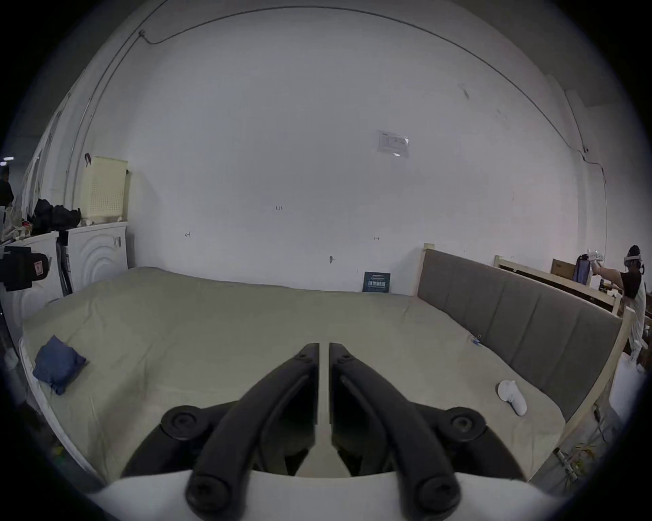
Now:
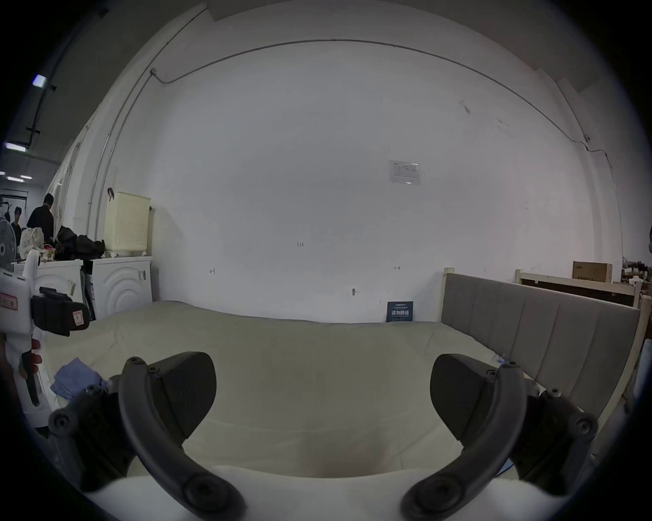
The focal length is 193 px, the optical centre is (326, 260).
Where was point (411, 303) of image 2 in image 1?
[388, 275]
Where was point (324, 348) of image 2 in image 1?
[298, 315]
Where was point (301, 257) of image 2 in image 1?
[279, 221]
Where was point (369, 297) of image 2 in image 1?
[346, 266]
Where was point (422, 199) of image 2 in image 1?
[408, 173]
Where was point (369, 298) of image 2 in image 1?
[346, 267]
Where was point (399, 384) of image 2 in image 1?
[373, 355]
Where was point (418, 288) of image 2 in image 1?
[396, 261]
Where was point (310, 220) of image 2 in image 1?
[290, 184]
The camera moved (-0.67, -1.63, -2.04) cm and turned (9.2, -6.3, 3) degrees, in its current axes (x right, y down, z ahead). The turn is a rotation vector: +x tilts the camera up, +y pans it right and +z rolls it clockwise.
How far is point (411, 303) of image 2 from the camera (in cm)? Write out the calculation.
Same point in image 1: (388, 275)
Lens distortion: too large to triangulate
Estimated depth ≈ 116.7 cm
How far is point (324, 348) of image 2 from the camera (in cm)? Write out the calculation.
Same point in image 1: (298, 315)
Lens distortion: small
Corrected for the turn = (298, 315) rotated by (-9.2, 6.3, -3) degrees = (322, 351)
Disparity in y = 351 - 348 = 3 px, too small to triangulate
Estimated depth ≈ 77.7 cm
